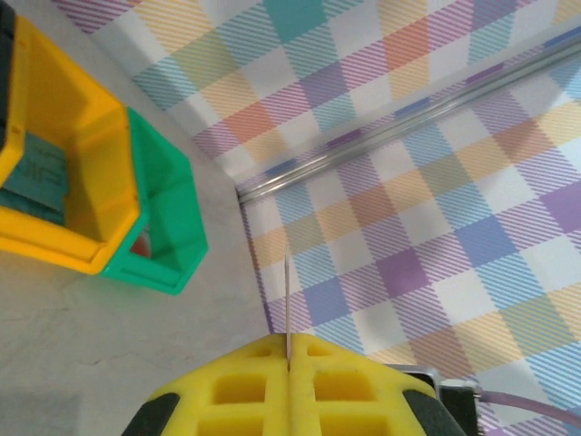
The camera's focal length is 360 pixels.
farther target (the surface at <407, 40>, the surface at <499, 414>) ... surface at <407, 40>
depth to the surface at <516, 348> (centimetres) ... 63
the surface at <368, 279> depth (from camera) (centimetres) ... 78
